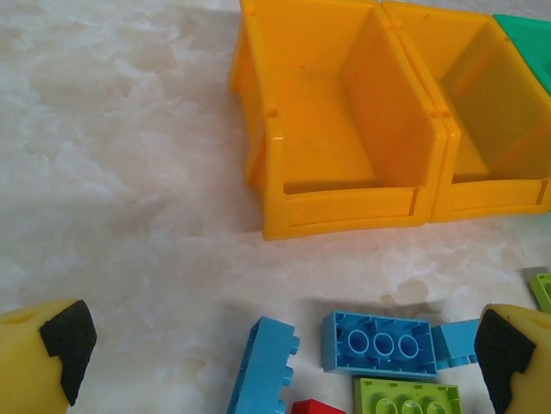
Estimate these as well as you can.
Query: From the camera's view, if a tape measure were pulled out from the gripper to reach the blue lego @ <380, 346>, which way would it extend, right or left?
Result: right
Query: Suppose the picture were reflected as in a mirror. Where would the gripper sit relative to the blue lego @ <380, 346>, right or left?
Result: right
